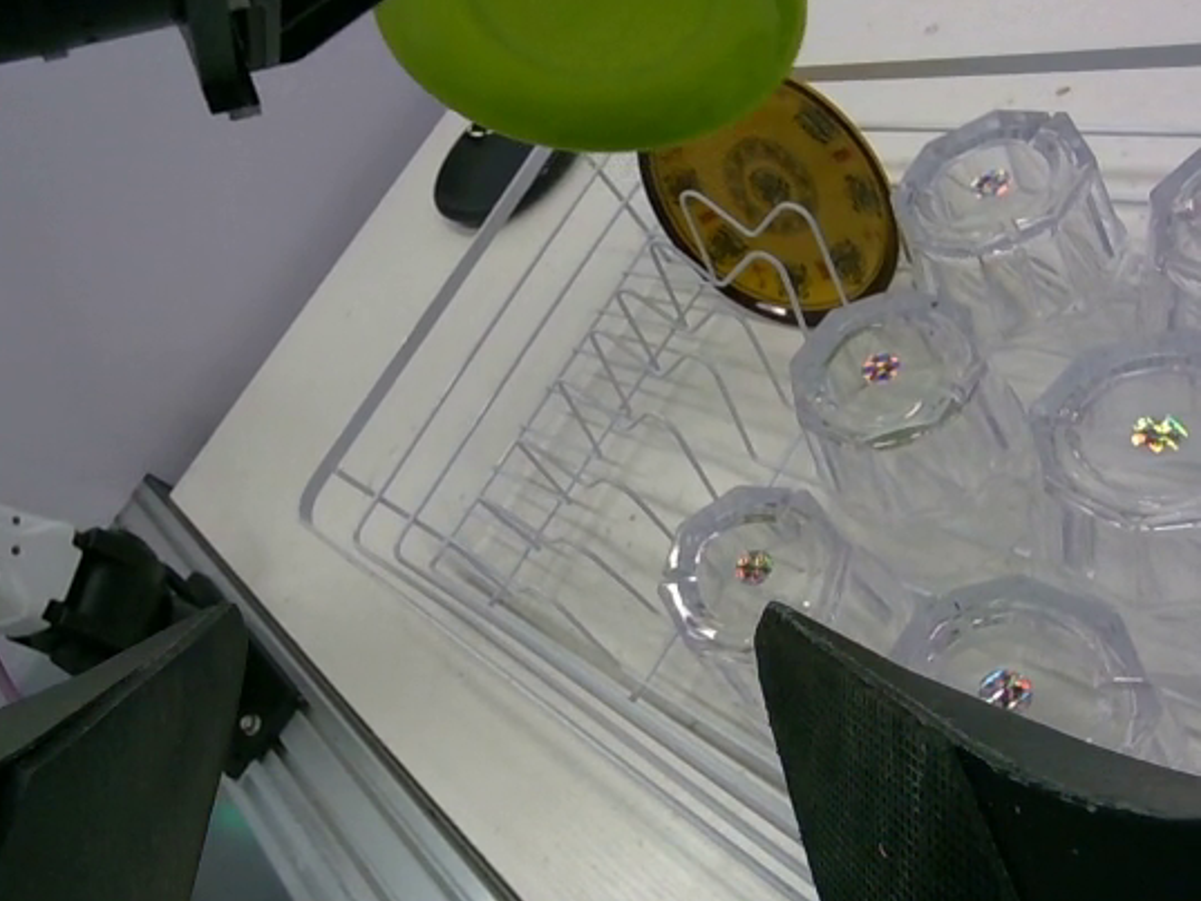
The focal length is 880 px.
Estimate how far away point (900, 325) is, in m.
0.307
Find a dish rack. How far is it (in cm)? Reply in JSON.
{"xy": [578, 392], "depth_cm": 55.4}
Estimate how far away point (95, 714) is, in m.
0.094
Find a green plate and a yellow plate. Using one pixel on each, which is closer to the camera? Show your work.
Green plate: pixel (611, 43), depth ≈ 31.3 cm
Yellow plate: pixel (795, 150), depth ≈ 39.3 cm
Comparison: 31.3 < 39.3
Closer to the camera: green plate
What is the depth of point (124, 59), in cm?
71.3
